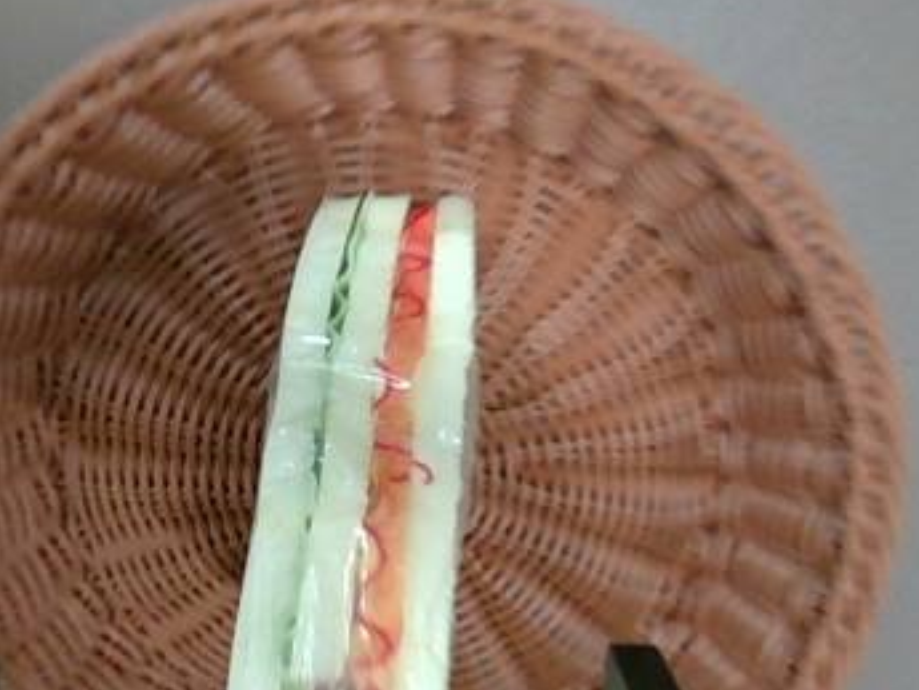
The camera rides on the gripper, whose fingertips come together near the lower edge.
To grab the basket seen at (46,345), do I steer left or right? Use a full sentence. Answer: Measured against the claw, the basket seen at (46,345) lies left.
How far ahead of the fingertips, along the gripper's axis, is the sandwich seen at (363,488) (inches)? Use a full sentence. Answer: To be level with the sandwich seen at (363,488), the gripper must still advance 3.4 in.
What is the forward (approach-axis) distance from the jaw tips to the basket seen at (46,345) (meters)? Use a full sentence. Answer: Along the tool axis, the basket seen at (46,345) sits beyond the tool tip by 0.171 m.
